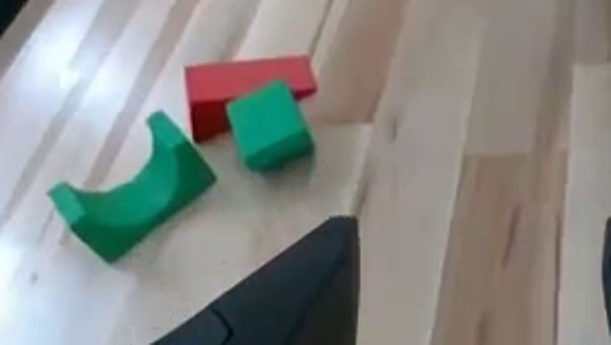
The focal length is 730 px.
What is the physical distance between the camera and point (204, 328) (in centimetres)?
7.3

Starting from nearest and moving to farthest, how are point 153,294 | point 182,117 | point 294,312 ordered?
point 294,312 → point 153,294 → point 182,117

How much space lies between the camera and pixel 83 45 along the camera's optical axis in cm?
45.4

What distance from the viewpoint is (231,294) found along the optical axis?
8.2cm

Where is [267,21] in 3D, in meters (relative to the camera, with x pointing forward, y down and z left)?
(0.404, -0.084, 0.020)

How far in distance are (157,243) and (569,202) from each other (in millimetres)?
178

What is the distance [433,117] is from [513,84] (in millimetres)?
39

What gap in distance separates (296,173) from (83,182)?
11.4cm

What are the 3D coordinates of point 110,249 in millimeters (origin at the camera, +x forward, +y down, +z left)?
(332, 33, 82)

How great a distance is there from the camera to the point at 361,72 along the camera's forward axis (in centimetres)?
35.2

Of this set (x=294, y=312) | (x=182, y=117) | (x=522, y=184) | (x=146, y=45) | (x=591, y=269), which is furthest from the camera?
(x=146, y=45)

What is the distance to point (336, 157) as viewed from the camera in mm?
325

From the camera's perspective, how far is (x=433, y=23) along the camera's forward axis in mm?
354

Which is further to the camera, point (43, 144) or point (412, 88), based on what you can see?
point (43, 144)

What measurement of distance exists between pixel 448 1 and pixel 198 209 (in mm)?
160

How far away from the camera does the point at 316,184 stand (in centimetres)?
32.0

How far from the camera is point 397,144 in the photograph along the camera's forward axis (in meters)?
0.316

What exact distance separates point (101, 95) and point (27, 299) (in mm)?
123

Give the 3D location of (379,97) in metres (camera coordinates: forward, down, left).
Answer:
(0.337, -0.035, -0.035)

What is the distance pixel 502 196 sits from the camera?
27.9 cm

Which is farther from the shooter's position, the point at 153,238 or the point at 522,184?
the point at 153,238

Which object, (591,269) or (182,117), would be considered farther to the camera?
(182,117)

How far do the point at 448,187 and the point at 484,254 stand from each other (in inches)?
1.42
